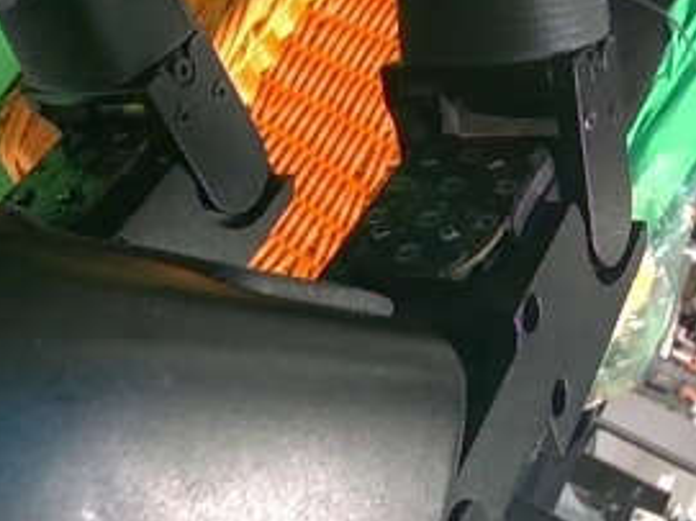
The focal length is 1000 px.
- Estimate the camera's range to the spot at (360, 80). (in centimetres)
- About 51.0 cm from the camera.
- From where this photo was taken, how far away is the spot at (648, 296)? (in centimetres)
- About 109.1 cm.
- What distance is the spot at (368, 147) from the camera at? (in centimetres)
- 49.7 cm, roughly.
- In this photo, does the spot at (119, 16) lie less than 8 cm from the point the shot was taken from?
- no
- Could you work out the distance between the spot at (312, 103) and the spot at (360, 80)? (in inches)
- Around 1.1 in.
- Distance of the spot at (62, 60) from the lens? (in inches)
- Approximately 4.6 in.
